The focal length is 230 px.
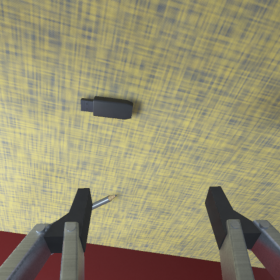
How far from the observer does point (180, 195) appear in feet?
1.015

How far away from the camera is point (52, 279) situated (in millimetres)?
545

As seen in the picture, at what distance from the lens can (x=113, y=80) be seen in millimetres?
209

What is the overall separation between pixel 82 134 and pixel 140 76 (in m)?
0.090

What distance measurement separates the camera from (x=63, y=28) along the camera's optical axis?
7.18 inches

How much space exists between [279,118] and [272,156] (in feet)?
0.172

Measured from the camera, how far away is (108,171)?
0.928 feet

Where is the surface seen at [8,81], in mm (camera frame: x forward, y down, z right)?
(211, -53, -120)

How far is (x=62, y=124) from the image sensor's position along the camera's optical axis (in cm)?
24.0

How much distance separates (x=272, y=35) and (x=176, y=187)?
19.3cm

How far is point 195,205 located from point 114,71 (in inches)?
8.54

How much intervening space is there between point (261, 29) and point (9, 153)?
0.278 metres

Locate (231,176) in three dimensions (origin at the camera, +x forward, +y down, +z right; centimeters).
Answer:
(28.6, 4.6, 11.2)

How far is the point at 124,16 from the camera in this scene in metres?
0.177

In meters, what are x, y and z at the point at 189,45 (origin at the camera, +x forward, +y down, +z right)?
(0.190, -0.077, 0.040)

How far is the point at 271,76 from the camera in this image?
20.5 centimetres

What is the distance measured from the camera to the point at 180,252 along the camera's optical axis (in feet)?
1.339
